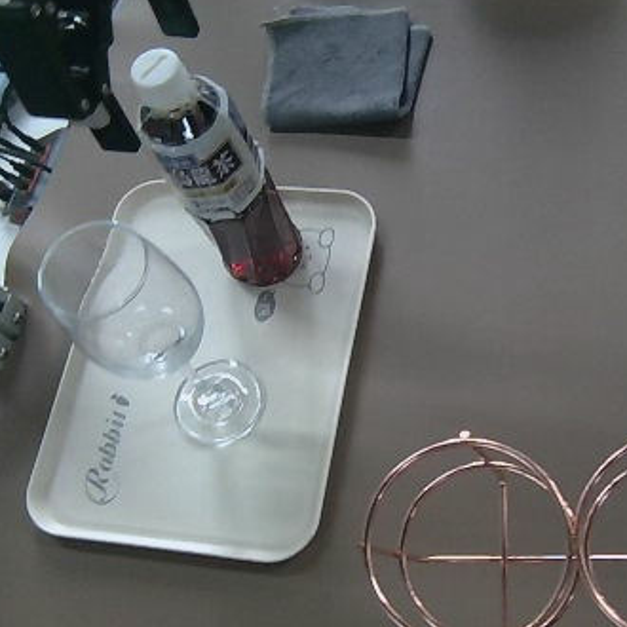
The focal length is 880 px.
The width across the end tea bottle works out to 2 in.
